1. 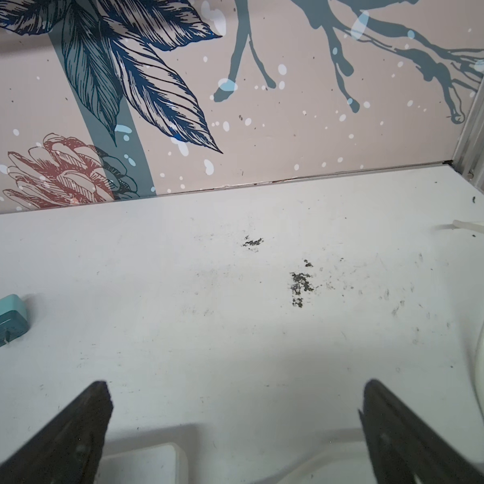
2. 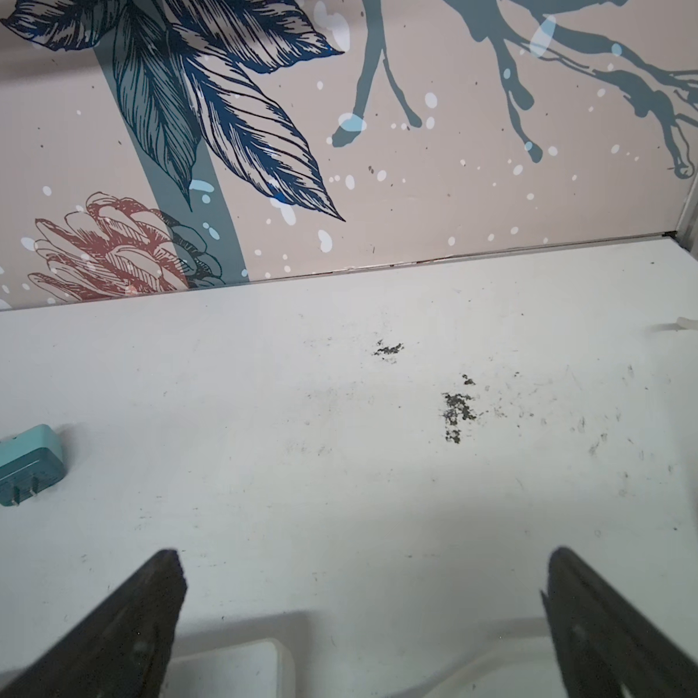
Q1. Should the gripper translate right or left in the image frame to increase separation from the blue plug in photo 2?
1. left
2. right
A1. 2. right

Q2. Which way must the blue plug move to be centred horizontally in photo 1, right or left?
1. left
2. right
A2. 2. right

